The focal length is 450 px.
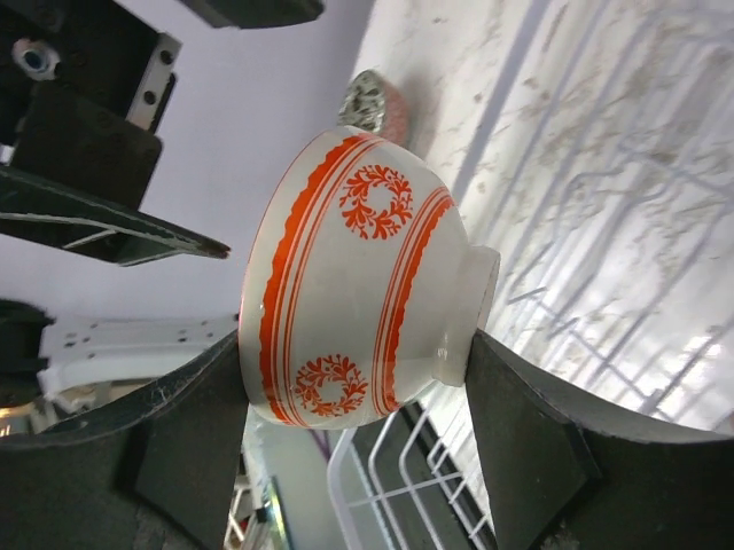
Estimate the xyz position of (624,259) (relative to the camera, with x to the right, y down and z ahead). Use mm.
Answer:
(165, -11, 283)

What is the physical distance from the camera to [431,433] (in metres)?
0.445

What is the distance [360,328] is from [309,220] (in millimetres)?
33

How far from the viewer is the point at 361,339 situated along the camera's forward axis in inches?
4.93

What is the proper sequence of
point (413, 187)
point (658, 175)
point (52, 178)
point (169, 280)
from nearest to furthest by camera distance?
point (413, 187)
point (52, 178)
point (658, 175)
point (169, 280)

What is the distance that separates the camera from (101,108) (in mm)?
184

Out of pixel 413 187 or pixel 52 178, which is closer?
pixel 413 187

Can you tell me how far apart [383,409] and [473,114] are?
0.349 m

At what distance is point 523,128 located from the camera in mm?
362

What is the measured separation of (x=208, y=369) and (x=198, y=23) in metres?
0.636

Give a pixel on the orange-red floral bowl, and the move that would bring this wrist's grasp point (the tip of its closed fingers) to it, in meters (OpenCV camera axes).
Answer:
(356, 281), offset (0.000, -0.019, -0.027)

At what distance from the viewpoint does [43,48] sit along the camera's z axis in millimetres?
173

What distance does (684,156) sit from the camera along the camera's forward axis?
256 mm

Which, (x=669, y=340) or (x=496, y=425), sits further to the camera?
(x=669, y=340)

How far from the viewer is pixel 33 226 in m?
0.175

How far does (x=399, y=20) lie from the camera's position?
0.539 m

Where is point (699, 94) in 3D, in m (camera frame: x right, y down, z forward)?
(0.189, -0.103, 0.251)

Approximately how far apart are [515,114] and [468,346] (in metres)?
0.296
